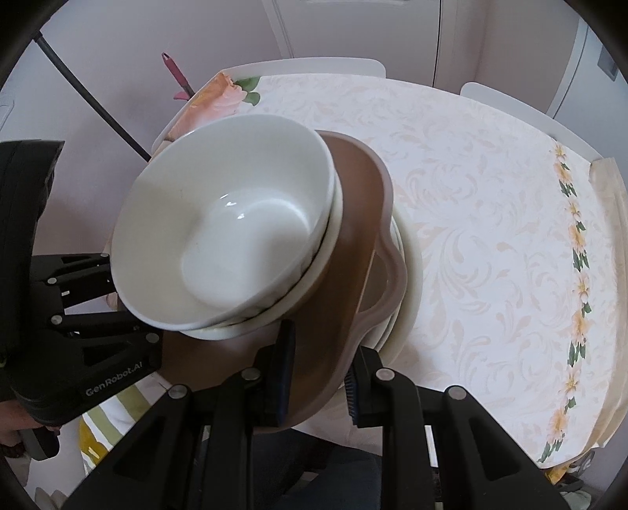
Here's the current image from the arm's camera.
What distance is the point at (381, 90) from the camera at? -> Roughly 24.6 centimetres.
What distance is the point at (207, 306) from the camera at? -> Roughly 13.3 centimetres.
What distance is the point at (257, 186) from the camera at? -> Roughly 15.9 centimetres.
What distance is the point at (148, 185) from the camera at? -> Roughly 12.4 centimetres.
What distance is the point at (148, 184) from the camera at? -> Roughly 12.4 centimetres.
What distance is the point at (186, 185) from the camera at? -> Roughly 14.8 centimetres.
